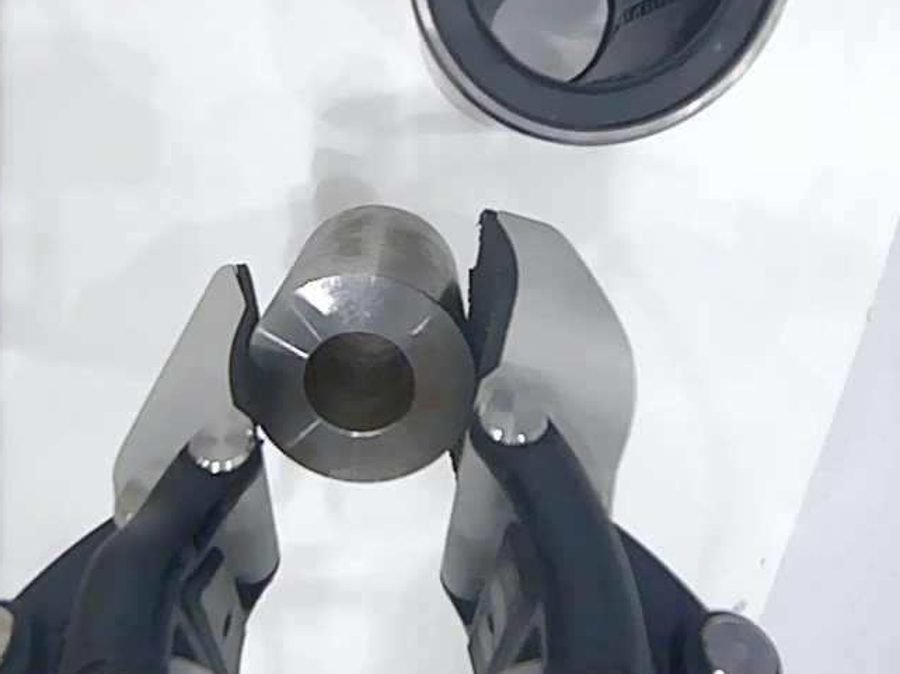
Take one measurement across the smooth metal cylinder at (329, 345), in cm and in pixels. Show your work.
True span: about 3.3 cm
Opposite edges: (249, 351), (466, 337)
Span in the image = sqrt((466 - 249)^2 + (351 - 337)^2) = 217 px
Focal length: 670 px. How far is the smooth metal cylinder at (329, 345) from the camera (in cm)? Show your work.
Distance from the camera = focal length * true span / span in the image = 670 * 3.3 / 217 = 10.2 cm
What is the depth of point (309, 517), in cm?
19.1
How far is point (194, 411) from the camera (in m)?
0.094
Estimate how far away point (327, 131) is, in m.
0.165
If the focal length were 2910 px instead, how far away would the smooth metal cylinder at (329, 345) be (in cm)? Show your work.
Distance from the camera = focal length * true span / span in the image = 2910 * 3.3 / 217 = 44.3 cm
